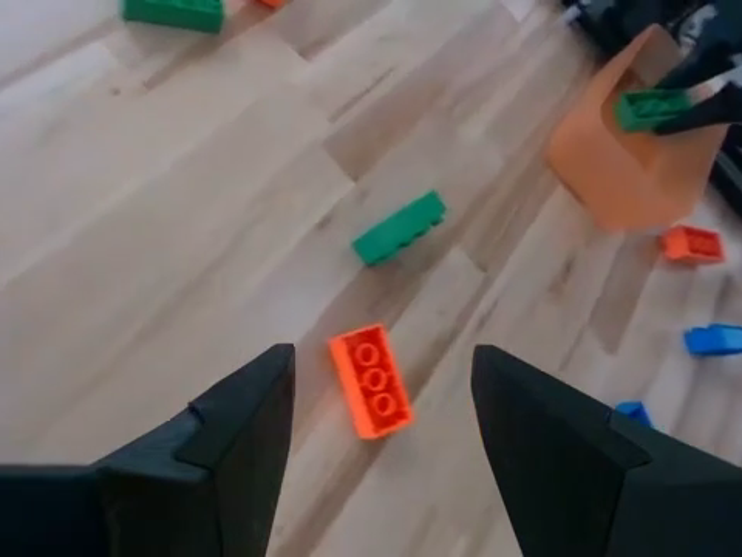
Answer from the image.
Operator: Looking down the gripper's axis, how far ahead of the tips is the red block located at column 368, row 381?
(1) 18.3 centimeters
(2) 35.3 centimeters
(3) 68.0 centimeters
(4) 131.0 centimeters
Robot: 1
